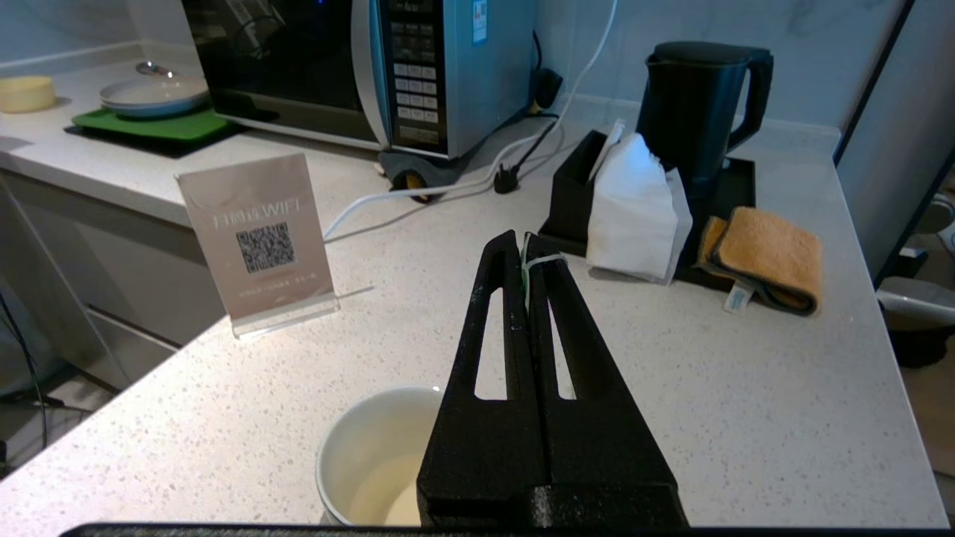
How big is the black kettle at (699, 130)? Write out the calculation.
Physical size ≈ 19.5 cm
Opposite edges: (690, 197), (712, 43)
Size in the image = √((712 - 690)² + (197 - 43)²) = 156 px
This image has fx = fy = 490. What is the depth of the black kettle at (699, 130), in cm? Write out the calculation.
Distance from the camera = focal length × physical size / size in the image = 490 × 19.5 / 156 = 61.2 cm
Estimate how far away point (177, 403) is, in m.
0.389
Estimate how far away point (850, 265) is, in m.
0.546
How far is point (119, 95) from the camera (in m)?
0.891
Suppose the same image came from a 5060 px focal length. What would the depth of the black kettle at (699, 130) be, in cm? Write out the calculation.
Distance from the camera = focal length × physical size / size in the image = 5060 × 19.5 / 156 = 632.5 cm
